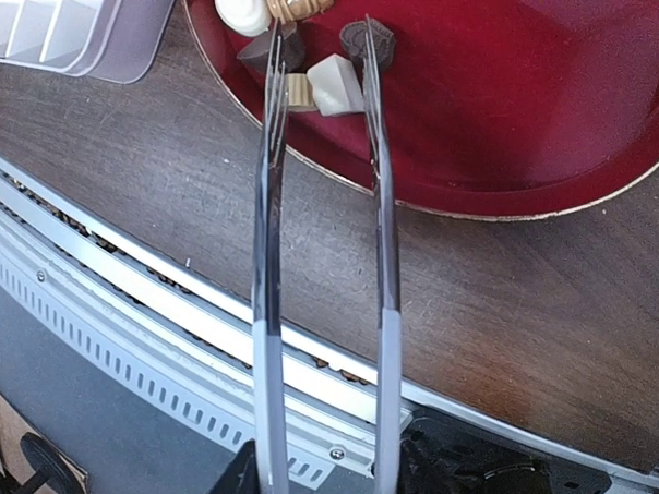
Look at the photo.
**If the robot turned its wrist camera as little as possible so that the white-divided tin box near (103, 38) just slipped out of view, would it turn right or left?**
Right

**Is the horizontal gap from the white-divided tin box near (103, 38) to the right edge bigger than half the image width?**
Yes

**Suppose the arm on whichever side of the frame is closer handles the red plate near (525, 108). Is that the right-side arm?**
Yes

